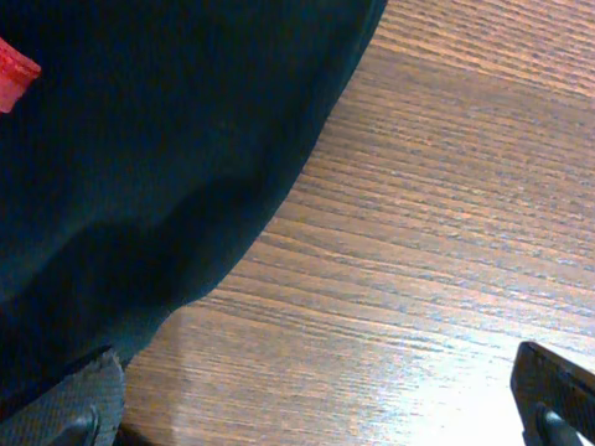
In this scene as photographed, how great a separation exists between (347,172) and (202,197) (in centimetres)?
5.0

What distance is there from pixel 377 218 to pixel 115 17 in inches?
4.11

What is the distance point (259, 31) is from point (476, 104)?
0.258ft

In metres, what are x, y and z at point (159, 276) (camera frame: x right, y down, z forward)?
(-0.043, 0.017, 0.128)

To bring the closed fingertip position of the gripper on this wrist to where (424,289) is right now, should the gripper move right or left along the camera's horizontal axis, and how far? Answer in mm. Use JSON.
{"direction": "right", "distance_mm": 43}

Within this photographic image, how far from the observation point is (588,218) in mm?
145

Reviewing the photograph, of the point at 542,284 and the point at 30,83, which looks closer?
the point at 30,83

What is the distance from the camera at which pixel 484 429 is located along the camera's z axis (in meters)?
0.154

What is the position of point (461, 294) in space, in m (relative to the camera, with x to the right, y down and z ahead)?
(0.062, 0.027, 0.147)

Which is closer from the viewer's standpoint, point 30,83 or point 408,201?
point 30,83

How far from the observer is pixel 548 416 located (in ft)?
0.259

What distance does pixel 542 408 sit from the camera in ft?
0.264

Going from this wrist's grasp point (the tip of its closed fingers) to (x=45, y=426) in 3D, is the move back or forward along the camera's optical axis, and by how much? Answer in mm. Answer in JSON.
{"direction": "back", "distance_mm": 23}

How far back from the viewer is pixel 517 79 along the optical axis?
0.138 m

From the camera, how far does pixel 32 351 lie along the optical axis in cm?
13.1

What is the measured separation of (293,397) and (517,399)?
0.273ft

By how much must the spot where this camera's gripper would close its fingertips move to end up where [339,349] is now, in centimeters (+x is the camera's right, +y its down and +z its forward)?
(1.1, 1.3, 5.3)

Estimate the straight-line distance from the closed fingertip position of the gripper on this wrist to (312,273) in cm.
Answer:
5.2

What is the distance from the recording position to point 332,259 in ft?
0.474

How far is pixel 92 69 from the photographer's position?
0.409 ft

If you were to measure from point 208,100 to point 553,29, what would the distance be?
12.3 centimetres

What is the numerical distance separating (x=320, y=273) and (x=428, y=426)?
0.246ft

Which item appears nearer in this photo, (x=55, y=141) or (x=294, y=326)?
(x=55, y=141)

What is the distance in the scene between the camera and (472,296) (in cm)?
14.7

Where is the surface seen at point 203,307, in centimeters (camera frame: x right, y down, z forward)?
(-3.3, 3.0, 14.6)
